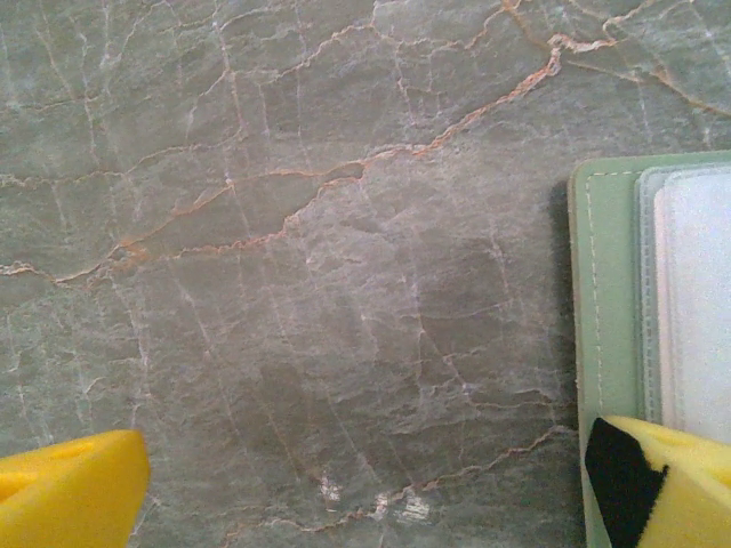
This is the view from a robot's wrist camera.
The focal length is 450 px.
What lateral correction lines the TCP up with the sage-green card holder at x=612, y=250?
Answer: Approximately 2.2 inches to the right.
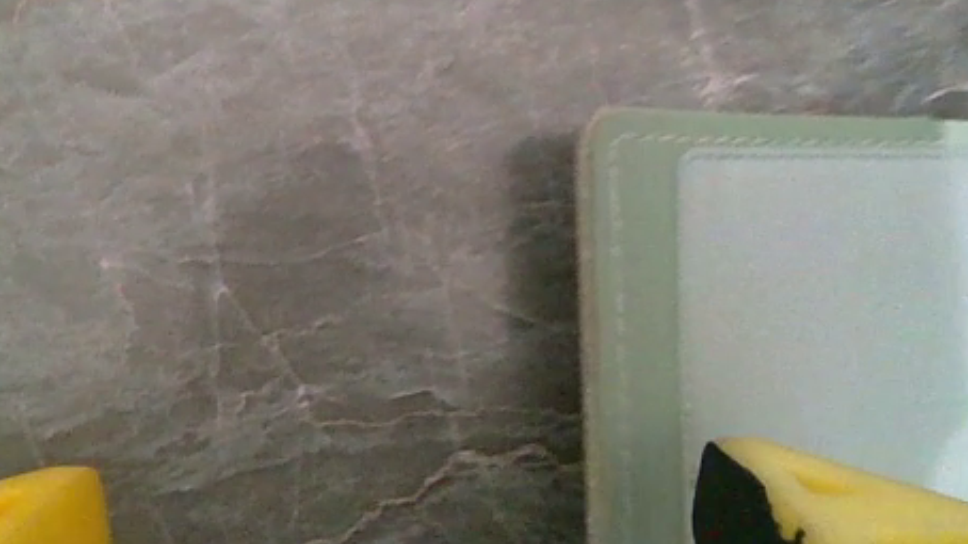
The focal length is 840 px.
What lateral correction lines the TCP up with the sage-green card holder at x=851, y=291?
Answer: Approximately 2.4 inches to the right.
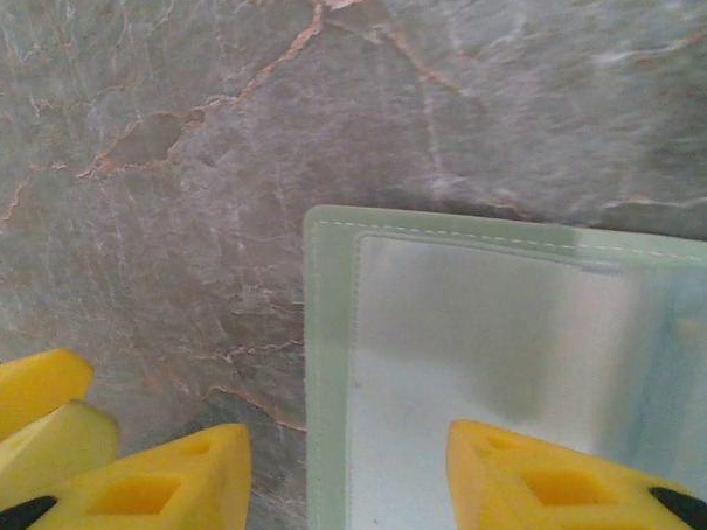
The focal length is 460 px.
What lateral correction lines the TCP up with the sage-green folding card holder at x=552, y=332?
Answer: Approximately 1.7 inches to the right.
